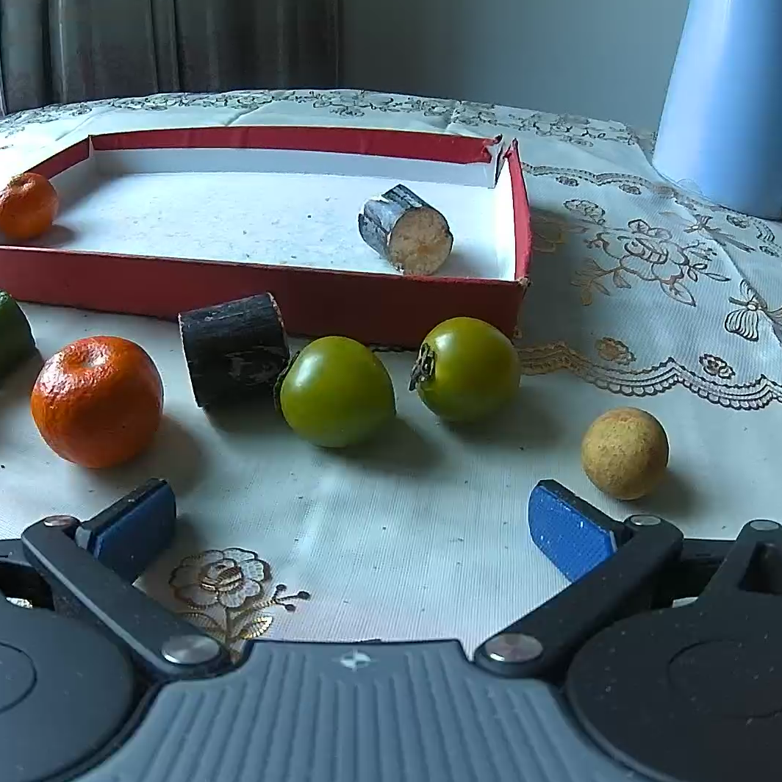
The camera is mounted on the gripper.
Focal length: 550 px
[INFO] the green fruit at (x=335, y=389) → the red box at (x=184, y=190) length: 9.6 in.
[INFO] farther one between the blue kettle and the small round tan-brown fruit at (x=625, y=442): The blue kettle.
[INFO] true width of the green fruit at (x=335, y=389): 1.3 in.
